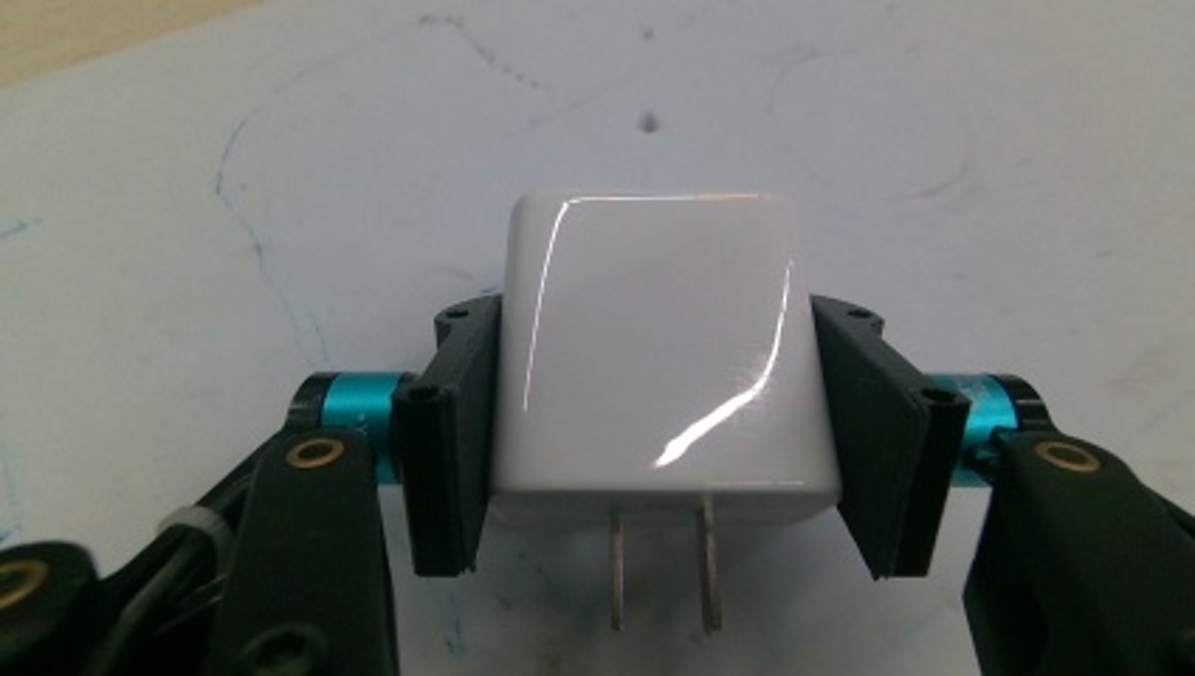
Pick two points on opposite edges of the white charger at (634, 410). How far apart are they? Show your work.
True size ≈ 4.2 cm
Opposite edges: (498, 408), (828, 413)
Size in pixels = √((828 − 498)² + (413 − 408)²) = 330 px
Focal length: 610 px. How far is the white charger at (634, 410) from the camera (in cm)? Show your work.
Distance = focal length × true size ÷ size in pixels = 610 × 4.2 ÷ 330 = 7.8 cm
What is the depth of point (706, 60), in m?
0.161
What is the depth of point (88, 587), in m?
0.054
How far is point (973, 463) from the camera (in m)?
0.072
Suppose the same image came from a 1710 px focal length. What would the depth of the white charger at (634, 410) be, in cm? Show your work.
Distance = focal length × true size ÷ size in pixels = 1710 × 4.2 ÷ 330 = 21.8 cm
